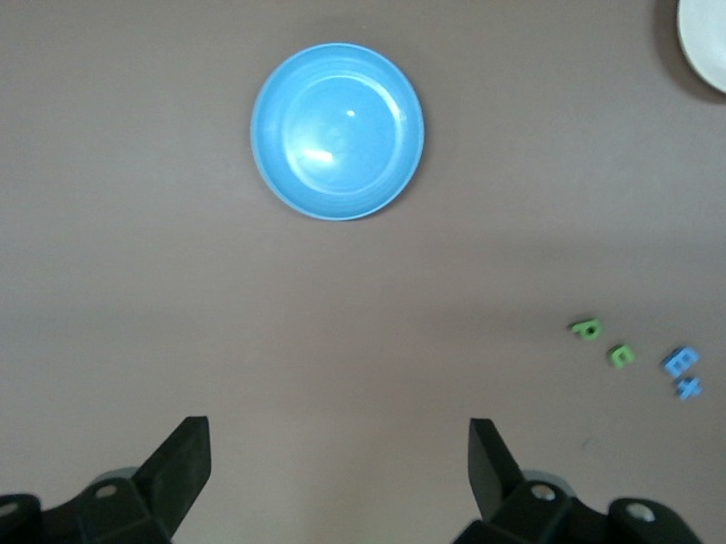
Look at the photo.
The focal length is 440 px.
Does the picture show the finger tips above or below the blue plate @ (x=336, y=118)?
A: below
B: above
A
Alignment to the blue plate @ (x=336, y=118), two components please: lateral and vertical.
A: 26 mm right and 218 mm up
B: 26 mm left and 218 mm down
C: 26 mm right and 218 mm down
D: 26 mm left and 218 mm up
D
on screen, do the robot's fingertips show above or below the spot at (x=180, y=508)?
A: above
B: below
A
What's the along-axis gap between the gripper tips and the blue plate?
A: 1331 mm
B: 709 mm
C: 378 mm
C
